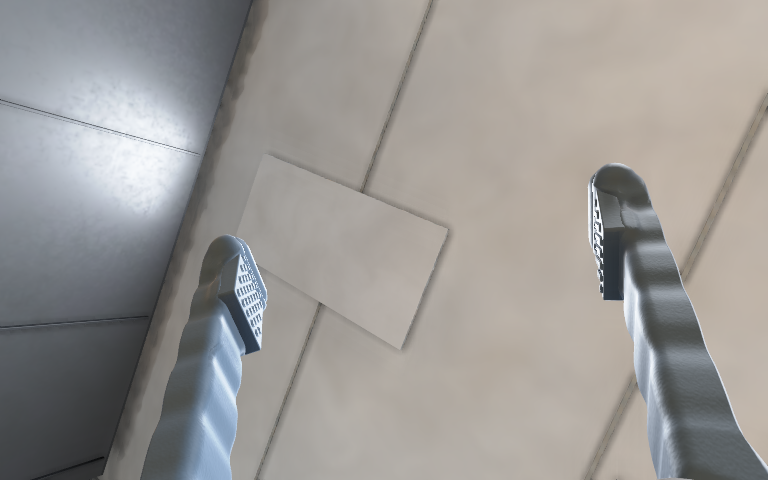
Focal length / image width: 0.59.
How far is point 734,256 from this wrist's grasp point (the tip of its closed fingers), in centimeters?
180.4

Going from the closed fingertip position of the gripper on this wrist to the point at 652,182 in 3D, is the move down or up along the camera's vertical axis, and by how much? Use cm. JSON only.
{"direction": "up", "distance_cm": 20.9}

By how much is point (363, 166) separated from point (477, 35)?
2.630 feet

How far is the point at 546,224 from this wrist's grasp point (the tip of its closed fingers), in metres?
1.81

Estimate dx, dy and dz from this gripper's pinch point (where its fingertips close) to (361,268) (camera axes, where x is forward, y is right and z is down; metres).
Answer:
(2.084, -0.122, 0.141)

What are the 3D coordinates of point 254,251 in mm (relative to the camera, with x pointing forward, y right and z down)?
(2634, -740, 66)

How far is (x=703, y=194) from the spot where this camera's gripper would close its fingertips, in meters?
1.81

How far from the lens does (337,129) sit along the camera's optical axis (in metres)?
2.43

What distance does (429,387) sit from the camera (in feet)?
6.79

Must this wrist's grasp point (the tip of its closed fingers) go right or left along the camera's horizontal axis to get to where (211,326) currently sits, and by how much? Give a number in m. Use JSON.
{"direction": "left", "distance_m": 0.061}

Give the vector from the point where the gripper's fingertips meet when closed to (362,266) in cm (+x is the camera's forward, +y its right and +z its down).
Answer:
(208.2, -11.7, 13.1)

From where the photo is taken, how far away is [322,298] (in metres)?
2.37

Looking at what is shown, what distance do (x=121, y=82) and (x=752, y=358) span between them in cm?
282.2

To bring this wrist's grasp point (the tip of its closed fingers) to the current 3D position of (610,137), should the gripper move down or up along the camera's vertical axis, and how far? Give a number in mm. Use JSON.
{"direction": "up", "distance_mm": 392}

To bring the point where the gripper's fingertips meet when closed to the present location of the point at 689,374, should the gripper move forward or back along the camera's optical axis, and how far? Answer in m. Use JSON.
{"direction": "back", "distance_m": 0.093}

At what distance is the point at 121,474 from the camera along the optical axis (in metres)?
3.16

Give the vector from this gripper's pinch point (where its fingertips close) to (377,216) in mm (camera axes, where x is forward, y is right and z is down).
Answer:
(2059, -43, -113)

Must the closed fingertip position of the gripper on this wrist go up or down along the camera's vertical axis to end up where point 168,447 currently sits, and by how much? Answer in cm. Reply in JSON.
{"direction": "down", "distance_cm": 4.4}

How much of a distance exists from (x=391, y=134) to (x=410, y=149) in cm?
13.7

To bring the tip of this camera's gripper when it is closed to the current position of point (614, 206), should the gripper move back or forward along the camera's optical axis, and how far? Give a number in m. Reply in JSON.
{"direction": "back", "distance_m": 0.038}
